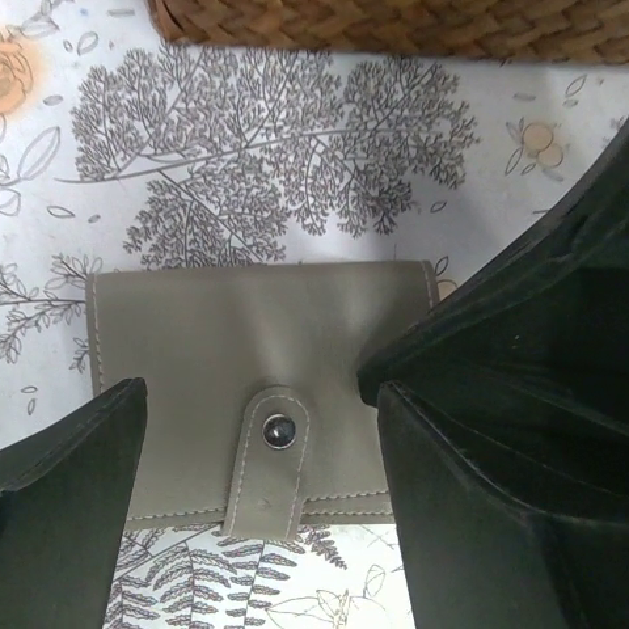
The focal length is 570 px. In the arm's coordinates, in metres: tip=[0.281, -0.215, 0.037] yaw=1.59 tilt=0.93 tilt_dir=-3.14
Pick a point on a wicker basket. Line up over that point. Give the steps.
Wicker basket: at (590, 32)
Spot straight below the gripper: (262, 388)
Gap right in the image ≈ 0.094 m
Gap up in the image ≈ 0.103 m
Image right, in the arm's axes = (cos(yaw), sin(yaw)) = (cos(1.59), sin(1.59)) = (-0.019, 1.000)
Image up, in the arm's axes = (-sin(yaw), cos(yaw)) = (-1.000, -0.019)
Move = gap right × image right + gap up × image up = 0.094 × (-0.019, 1.000) + 0.103 × (-1.000, -0.019) = (-0.105, 0.092) m
Target = tip + move = (0.281, -0.215) + (-0.105, 0.092) = (0.176, -0.123) m
Length of the move = √((-0.105)² + 0.092²) = 0.140 m
Already lined up (within 0.02 m)? 0.140 ≥ 0.02, so no
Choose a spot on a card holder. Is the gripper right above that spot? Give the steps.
Card holder: at (247, 340)
Spot straight below the gripper: (262, 388)
Gap right in the image ≈ -0.005 m
Gap up in the image ≈ 0.014 m
Image right, in the arm's axes = (cos(yaw), sin(yaw)) = (cos(1.59), sin(1.59)) = (-0.019, 1.000)
Image up, in the arm's axes = (-sin(yaw), cos(yaw)) = (-1.000, -0.019)
Move = gap right × image right + gap up × image up = -0.005 × (-0.019, 1.000) + 0.014 × (-1.000, -0.019) = (-0.014, -0.005) m
Target = tip + move = (0.281, -0.215) + (-0.014, -0.005) = (0.267, -0.220) m
Length of the move = √((-0.014)² + (-0.005)²) = 0.015 m
Lined up (within 0.02 m)? 0.015 < 0.02, so yes
